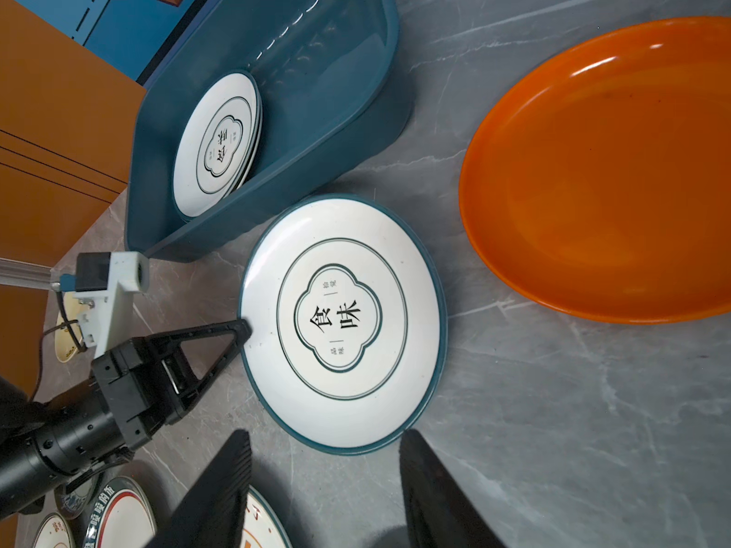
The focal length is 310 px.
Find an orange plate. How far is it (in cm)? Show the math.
Location: (618, 175)
Endpoints: (618, 31), (618, 321)
Span in pixels = 321 - 31 = 290 px
True span ≈ 14.8 cm
Distance = focal length × true span / span in pixels = 310 × 14.8 / 290 = 15.8 cm
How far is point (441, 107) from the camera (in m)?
0.244
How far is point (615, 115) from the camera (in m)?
0.172
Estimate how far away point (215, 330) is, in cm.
26.8
